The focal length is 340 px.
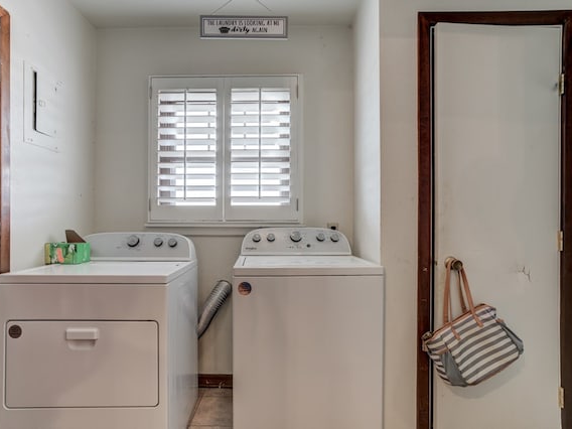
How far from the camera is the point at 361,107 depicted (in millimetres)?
2077

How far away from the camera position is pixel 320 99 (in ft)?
7.55

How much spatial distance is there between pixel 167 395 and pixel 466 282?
1414 millimetres

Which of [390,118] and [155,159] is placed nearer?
[390,118]

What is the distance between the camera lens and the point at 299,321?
1.51 m

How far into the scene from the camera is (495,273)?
1619 millimetres

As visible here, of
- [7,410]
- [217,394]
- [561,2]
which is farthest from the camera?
[217,394]

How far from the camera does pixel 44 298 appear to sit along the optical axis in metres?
1.33

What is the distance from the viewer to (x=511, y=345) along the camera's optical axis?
4.97 feet

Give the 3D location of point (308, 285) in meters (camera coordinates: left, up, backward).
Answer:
(-0.10, -0.32, -1.52)

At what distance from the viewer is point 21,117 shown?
1582 millimetres

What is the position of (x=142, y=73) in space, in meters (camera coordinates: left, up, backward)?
(0.99, 0.98, -2.28)

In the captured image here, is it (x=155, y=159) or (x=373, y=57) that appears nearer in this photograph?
(x=373, y=57)

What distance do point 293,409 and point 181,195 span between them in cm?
143

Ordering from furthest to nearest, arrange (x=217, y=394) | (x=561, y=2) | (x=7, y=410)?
(x=217, y=394) → (x=561, y=2) → (x=7, y=410)

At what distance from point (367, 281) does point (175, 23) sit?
2.05 m

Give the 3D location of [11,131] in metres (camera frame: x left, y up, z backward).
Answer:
(1.27, 0.38, -1.51)

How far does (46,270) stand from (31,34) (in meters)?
1.19

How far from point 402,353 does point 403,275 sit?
374 millimetres

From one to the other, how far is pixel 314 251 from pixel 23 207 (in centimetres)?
156

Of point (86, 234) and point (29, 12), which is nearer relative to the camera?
point (29, 12)

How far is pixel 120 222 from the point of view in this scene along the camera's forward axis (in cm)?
227

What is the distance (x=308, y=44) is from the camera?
230 centimetres
